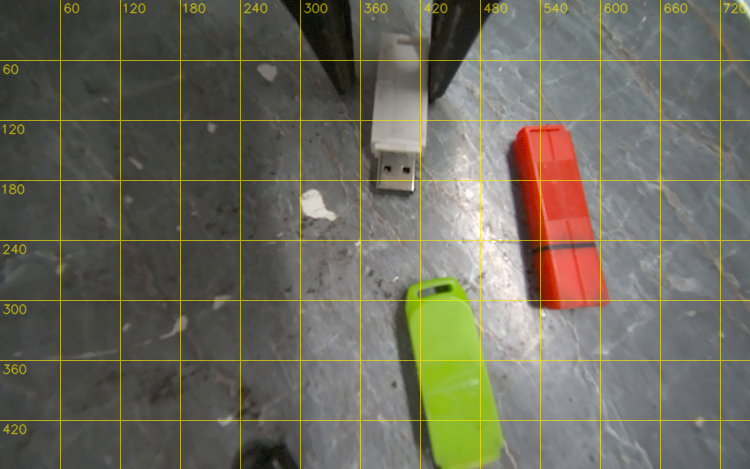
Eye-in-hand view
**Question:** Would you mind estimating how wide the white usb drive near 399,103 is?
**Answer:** 1.8 cm

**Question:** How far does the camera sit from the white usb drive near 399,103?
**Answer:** 8.7 cm

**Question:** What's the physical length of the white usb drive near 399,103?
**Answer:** 5.1 cm

